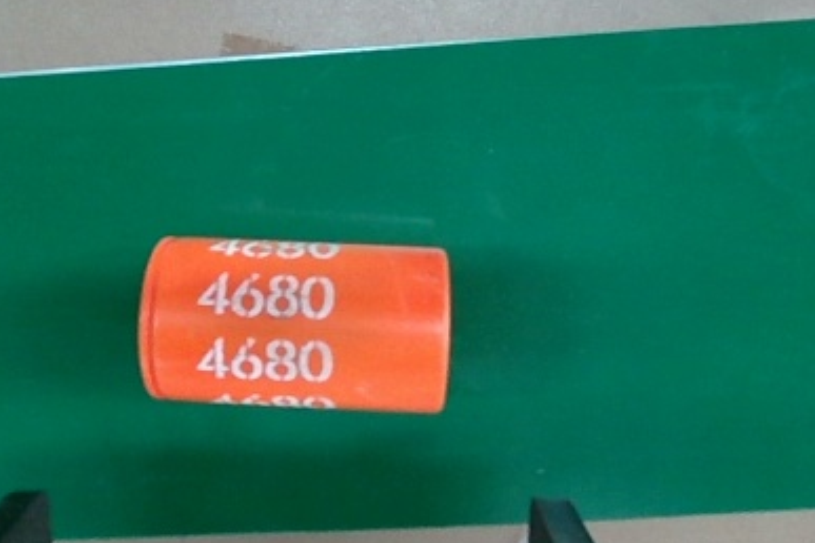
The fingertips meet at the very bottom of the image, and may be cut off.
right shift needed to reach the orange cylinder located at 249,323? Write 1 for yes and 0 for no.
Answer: 0
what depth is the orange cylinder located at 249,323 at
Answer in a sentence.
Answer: The image puts the orange cylinder located at 249,323 at a depth of 20.5 centimetres.
